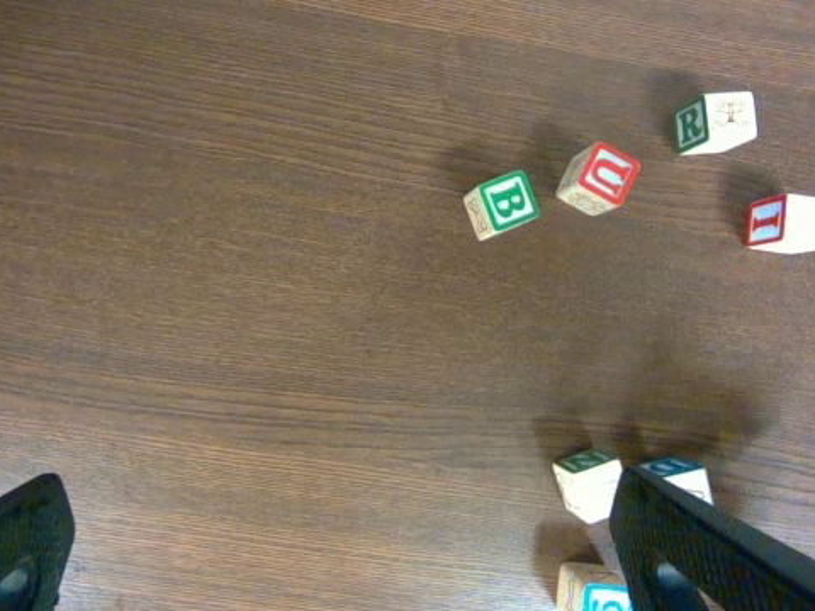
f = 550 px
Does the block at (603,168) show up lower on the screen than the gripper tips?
No.
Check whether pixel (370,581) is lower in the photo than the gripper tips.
Yes.
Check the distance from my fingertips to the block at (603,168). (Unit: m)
About 0.297 metres.
